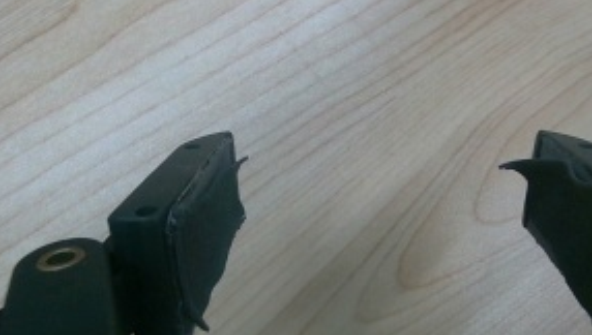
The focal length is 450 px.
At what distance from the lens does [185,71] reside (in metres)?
0.14

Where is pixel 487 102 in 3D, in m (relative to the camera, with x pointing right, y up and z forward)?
(0.060, 0.020, 0.133)

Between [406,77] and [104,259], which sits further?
[406,77]

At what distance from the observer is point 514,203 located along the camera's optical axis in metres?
0.13

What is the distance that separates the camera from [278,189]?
0.13 m

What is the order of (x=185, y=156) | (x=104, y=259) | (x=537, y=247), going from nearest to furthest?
1. (x=104, y=259)
2. (x=185, y=156)
3. (x=537, y=247)

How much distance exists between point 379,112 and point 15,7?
12.0cm

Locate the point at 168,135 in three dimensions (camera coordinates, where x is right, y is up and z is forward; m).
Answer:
(-0.037, 0.010, 0.139)

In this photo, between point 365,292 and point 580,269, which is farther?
point 365,292

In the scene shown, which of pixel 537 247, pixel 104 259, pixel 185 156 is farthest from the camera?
pixel 537 247

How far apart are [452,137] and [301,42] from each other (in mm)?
56

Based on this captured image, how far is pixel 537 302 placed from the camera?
120mm

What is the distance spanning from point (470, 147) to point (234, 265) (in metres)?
0.08

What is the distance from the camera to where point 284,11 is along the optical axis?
0.475 feet

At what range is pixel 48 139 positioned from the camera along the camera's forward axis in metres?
0.14

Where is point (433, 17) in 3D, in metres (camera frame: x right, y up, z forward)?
(0.045, 0.049, 0.141)

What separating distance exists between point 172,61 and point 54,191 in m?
0.05

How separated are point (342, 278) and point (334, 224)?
0.01m

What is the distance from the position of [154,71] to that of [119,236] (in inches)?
3.22

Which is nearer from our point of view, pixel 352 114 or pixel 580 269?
pixel 580 269

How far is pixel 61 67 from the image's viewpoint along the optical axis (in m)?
0.15

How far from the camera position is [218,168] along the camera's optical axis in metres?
0.10

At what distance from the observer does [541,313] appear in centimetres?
12.0
